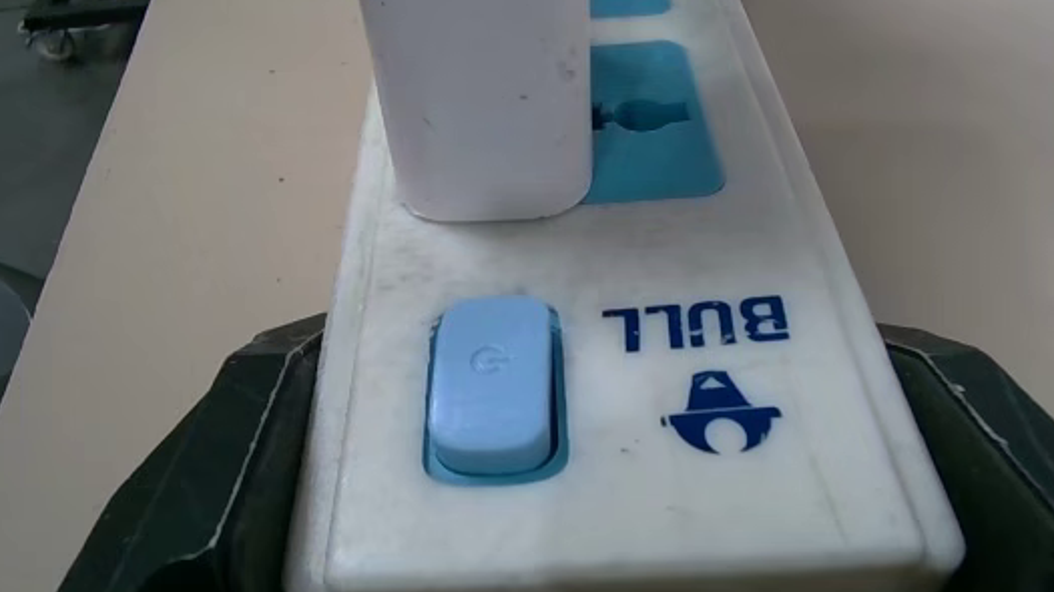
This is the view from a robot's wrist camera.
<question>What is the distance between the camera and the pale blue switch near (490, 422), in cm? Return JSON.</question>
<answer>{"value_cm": 6.7}</answer>
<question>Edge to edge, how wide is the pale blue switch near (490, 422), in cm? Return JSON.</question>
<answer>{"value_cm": 1.1}</answer>
